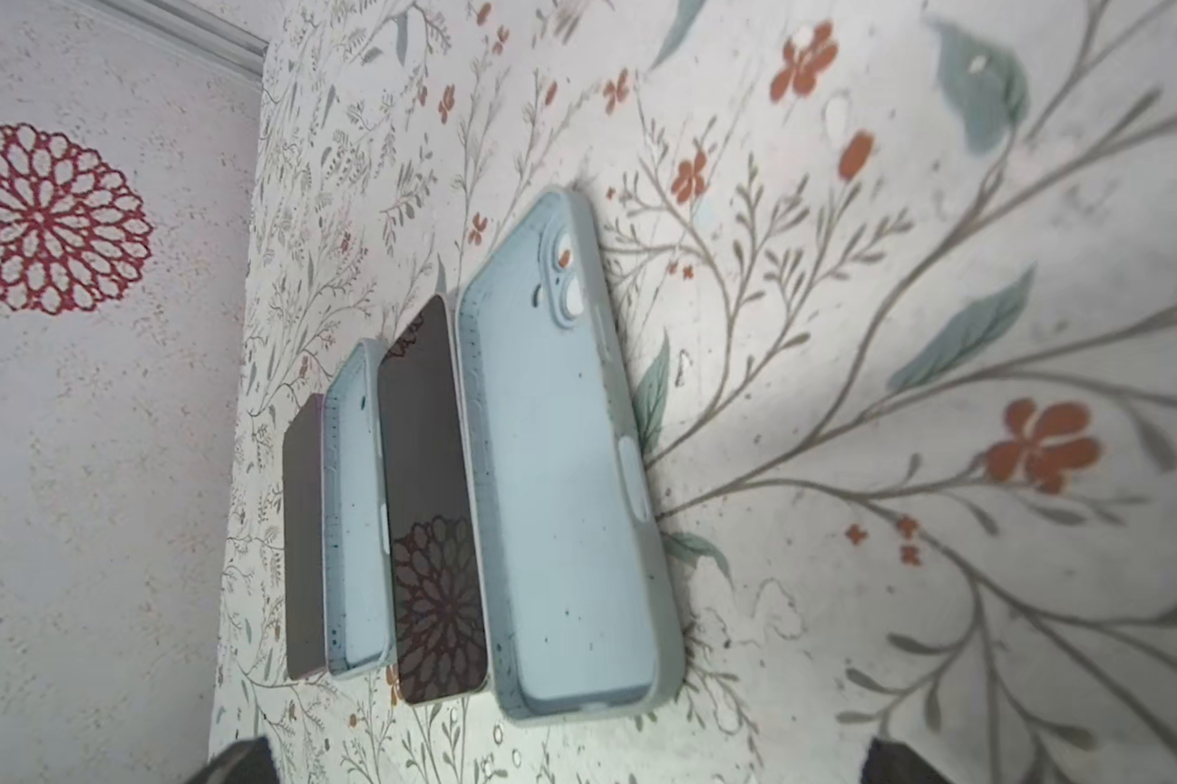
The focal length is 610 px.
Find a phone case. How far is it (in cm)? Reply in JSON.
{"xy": [581, 622], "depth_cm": 17.6}
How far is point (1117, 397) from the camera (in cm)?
9.3
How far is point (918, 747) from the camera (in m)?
0.109
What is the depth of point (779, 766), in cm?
12.8
